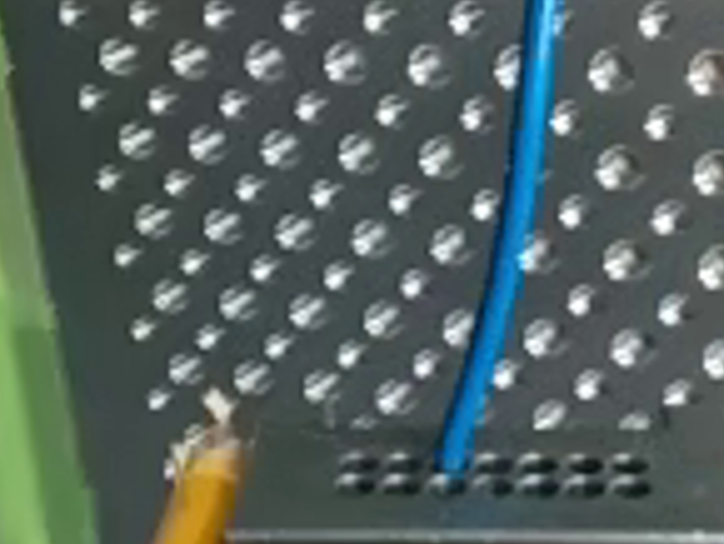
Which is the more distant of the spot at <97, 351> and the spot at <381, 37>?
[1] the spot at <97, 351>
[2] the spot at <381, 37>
[1] the spot at <97, 351>
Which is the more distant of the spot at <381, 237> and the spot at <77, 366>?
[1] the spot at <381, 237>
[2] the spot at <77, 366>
[2] the spot at <77, 366>
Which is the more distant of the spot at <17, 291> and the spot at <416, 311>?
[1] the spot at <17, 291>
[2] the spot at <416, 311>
[1] the spot at <17, 291>
